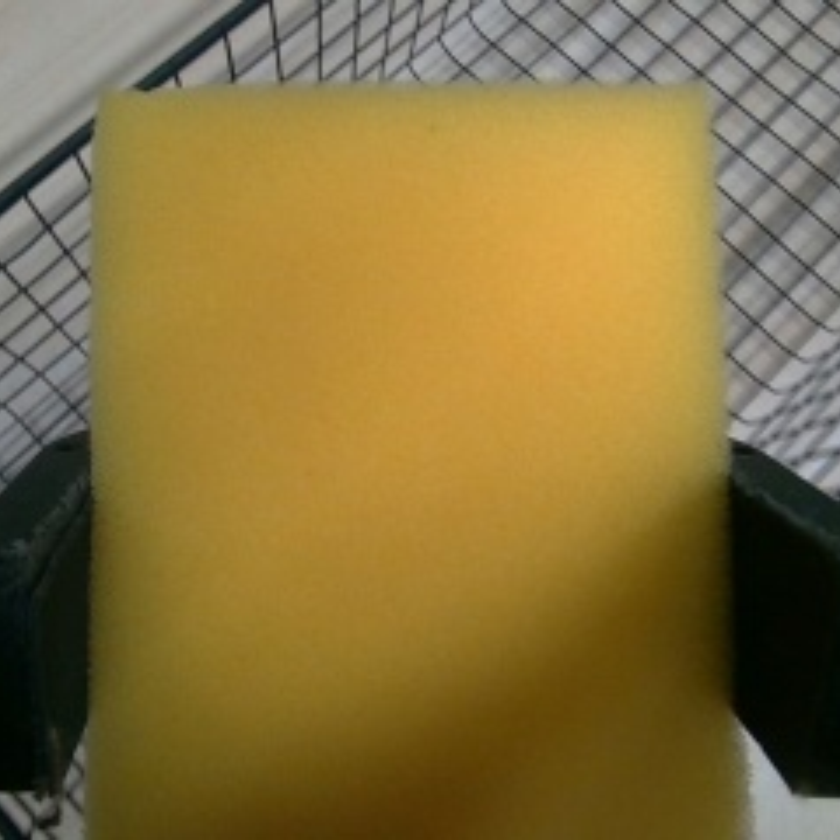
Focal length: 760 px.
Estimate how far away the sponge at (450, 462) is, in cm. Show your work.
Actual size ≈ 6.6 cm
Edges: (92, 462), (726, 462)
Size in the image = 726 − 92 = 634 px
Depth = focal length × actual size / size in the image = 760 × 6.6 / 634 = 7.9 cm
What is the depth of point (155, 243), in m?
0.077
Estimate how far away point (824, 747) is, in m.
0.069
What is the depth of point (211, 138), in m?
0.078
